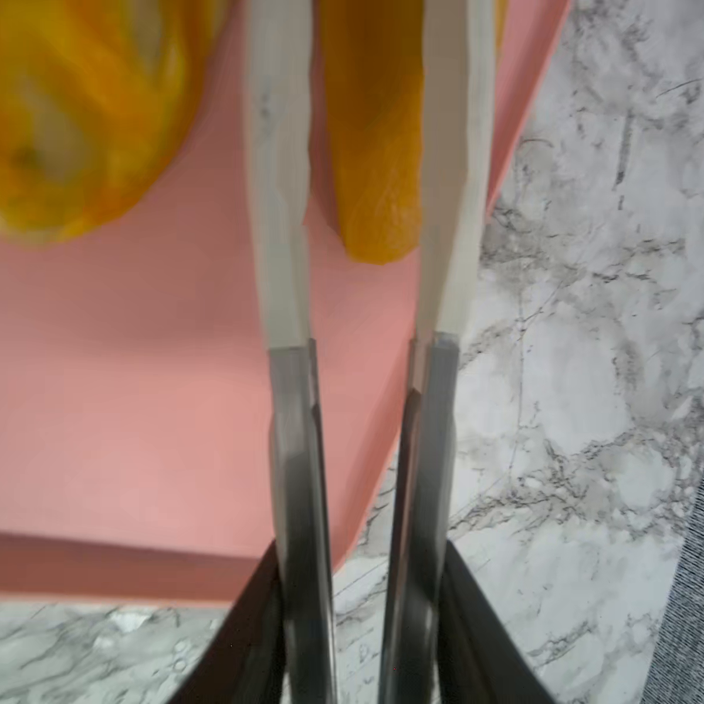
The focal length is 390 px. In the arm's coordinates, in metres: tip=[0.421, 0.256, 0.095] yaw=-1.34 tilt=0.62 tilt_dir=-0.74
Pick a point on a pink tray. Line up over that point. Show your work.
Pink tray: pixel (44, 404)
Where the gripper would land: (362, 563)
Offset right in the picture ≈ -0.067 m
Offset up in the picture ≈ 0.028 m
Picture right, in the arm's axes = (cos(yaw), sin(yaw)) = (cos(-1.34), sin(-1.34)) = (0.229, -0.973)
Picture up, in the arm's axes = (-sin(yaw), cos(yaw)) = (0.973, 0.229)
Move = offset right · picture right + offset up · picture up = -0.067 · (0.229, -0.973) + 0.028 · (0.973, 0.229) = (0.012, 0.072) m
New position = tip + move = (0.421, 0.256) + (0.012, 0.072) = (0.433, 0.328) m
Distance to move = √(0.012² + 0.072²) = 0.073 m
Lined up before the move (within 0.02 m)? 0.073 ≥ 0.02, so no
